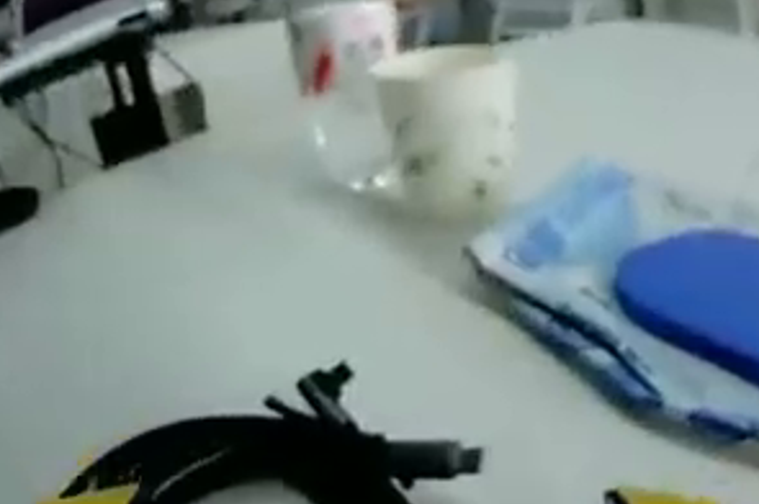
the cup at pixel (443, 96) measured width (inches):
2.3
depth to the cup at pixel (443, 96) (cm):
22.8
